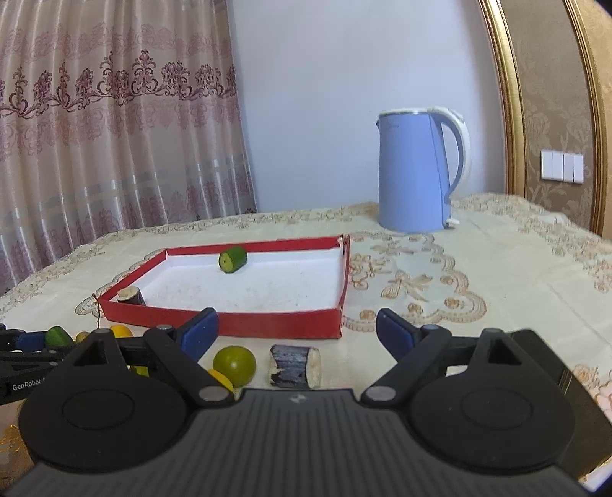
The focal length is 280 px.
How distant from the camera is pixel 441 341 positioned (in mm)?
77

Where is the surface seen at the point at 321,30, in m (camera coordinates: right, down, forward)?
(0.113, -0.983, 1.053)

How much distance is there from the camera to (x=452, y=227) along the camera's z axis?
496mm

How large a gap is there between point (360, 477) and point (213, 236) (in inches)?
25.23

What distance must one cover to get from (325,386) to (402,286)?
0.567ft

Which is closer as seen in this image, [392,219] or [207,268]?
[207,268]

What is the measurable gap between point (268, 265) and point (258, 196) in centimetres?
115.6

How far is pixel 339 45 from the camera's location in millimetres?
1054

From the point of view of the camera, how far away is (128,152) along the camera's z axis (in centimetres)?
100.5

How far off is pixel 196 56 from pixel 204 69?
0.303ft

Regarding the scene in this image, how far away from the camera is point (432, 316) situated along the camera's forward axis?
26.3 centimetres

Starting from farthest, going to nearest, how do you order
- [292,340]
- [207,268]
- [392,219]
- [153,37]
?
1. [153,37]
2. [392,219]
3. [207,268]
4. [292,340]

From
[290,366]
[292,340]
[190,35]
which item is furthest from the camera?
[190,35]

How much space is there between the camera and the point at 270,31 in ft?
3.792

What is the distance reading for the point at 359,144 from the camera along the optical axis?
120.0 centimetres

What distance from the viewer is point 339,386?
0.200 meters

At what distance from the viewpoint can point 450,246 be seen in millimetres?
418

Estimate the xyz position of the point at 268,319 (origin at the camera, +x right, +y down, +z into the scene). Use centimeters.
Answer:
(-2.7, 7.2, 25.6)

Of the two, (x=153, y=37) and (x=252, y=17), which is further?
(x=252, y=17)

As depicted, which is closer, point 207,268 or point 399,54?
point 207,268

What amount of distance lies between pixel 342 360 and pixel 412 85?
3.714 ft

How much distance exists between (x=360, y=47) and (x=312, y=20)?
0.280 metres

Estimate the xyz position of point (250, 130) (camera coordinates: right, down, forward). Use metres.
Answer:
(-0.248, -0.590, 1.418)
